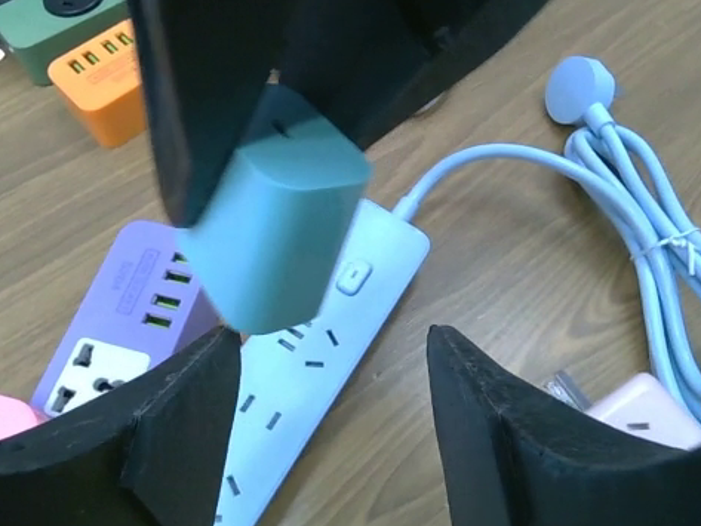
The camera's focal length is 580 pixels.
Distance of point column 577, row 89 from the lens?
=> Looks like 31.7 centimeters.
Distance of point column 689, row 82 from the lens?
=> Looks like 35.3 centimeters.
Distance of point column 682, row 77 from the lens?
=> Looks like 35.4 centimeters.
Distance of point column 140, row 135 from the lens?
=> Looks like 33.6 centimeters.
